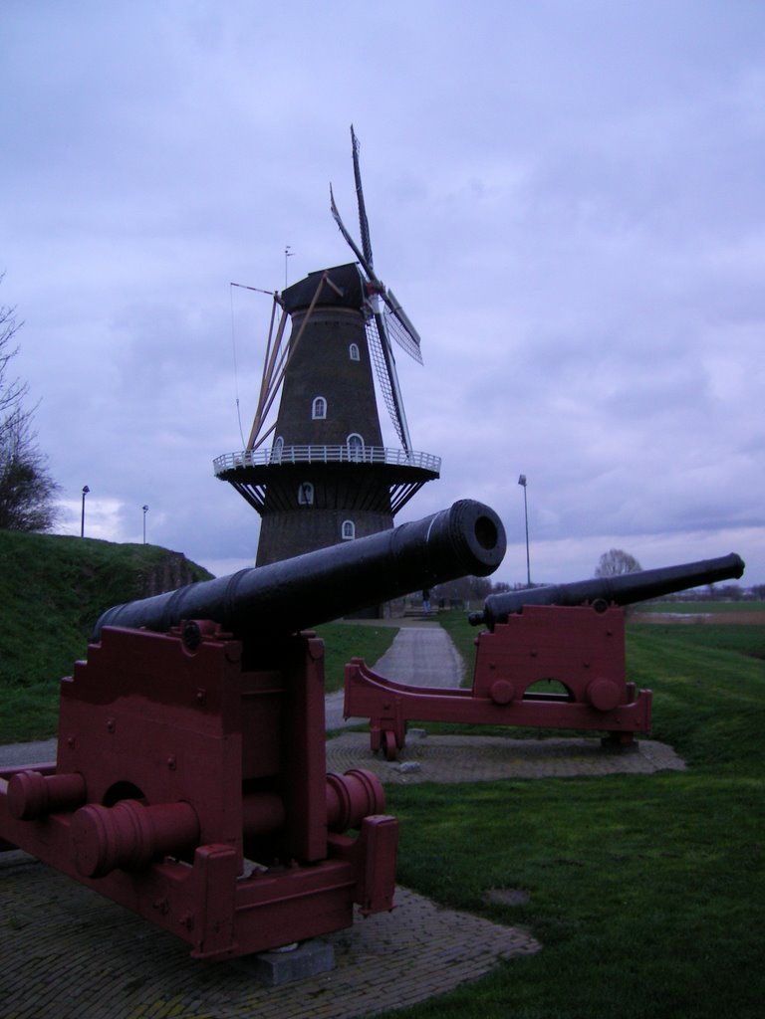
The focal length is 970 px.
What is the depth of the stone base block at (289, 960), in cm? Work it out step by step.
Endpoints: (255, 973), (335, 951)
Actual span ~ 38.4 cm
Span in pixels = sqrt((335 - 255)**2 + (973 - 951)**2) = 83 px
Distance = focal length * actual span / span in pixels = 970 * 38.4 / 83 = 448.8 cm
